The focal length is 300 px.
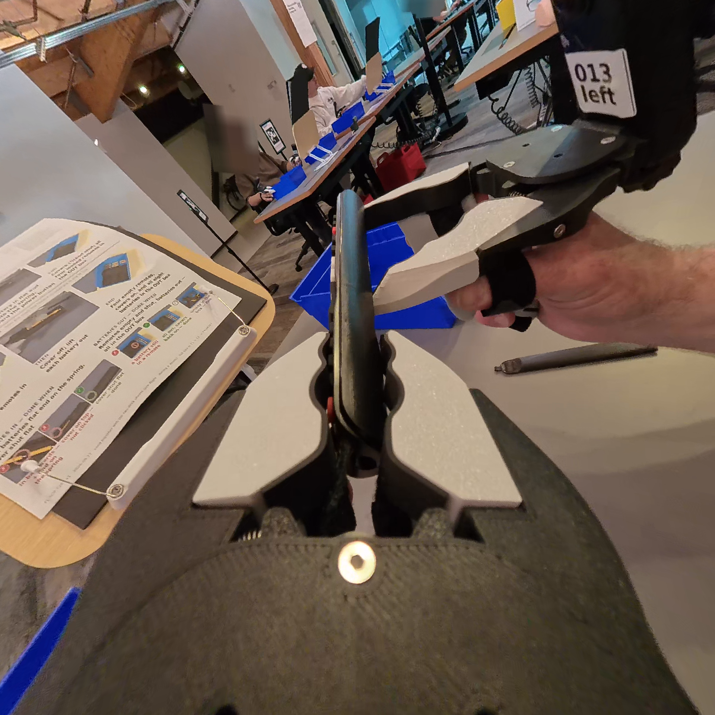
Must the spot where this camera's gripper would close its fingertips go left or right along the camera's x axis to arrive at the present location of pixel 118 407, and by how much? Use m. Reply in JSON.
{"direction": "left", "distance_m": 0.243}

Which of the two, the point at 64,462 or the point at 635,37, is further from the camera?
the point at 64,462

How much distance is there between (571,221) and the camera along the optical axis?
131 millimetres

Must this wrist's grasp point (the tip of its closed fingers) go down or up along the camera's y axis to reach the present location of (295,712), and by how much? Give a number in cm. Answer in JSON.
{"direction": "down", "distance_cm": 5.3}

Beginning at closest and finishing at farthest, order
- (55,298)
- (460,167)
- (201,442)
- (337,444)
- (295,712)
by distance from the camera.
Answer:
(295,712)
(201,442)
(337,444)
(460,167)
(55,298)

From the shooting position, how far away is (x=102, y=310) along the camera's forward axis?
34.3 cm

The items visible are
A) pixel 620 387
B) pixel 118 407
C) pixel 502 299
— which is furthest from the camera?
pixel 118 407

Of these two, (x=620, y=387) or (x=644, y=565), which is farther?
(x=620, y=387)

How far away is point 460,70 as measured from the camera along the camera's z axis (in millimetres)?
4287

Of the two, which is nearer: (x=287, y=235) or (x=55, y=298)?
(x=55, y=298)

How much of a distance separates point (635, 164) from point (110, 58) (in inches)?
286.58

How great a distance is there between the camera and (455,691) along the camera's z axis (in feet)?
0.122

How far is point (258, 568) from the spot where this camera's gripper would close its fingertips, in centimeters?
10.6

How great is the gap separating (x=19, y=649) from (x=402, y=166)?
4489mm

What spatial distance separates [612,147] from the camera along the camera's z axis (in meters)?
0.137

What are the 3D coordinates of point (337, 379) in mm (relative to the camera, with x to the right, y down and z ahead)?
(-7, 7, 102)

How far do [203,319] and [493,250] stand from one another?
33.9 centimetres

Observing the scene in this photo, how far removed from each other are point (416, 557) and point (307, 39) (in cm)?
495.1

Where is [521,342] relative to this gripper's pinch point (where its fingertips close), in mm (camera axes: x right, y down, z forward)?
(190, -7, 206)

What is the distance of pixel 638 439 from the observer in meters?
0.237

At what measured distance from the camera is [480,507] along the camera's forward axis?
6.1cm

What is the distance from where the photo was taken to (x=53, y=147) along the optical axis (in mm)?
3279

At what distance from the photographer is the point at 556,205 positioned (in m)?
0.132

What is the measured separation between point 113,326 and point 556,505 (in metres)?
0.423

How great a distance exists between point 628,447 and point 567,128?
0.763 feet

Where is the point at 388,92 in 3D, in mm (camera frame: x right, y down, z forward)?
(289, -2457, 2786)

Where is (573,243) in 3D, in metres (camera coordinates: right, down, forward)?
(0.109, -0.057, 0.152)
